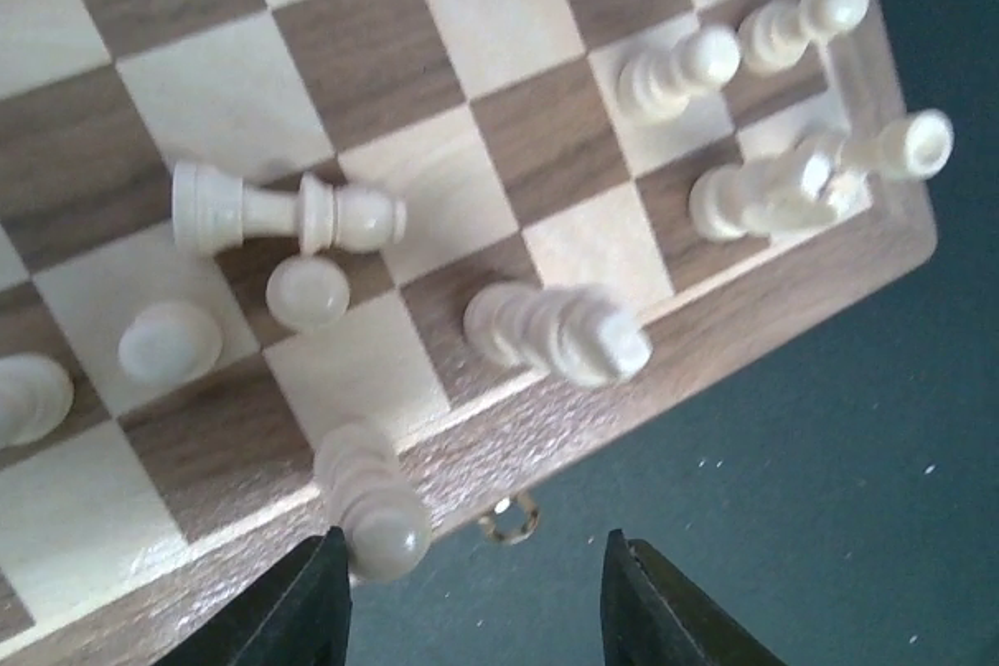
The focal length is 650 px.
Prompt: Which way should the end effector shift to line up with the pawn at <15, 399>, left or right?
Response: left

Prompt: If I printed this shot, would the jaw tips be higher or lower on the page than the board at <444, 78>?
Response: lower

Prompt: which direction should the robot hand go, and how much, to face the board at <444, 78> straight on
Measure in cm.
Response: 0.8 centimeters to the left / 6.3 centimeters up

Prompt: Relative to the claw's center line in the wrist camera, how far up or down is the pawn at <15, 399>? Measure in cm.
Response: 1.9 centimeters up

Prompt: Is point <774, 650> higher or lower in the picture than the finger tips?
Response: lower

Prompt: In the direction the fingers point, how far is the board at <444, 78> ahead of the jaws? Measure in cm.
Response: 7.5 centimeters

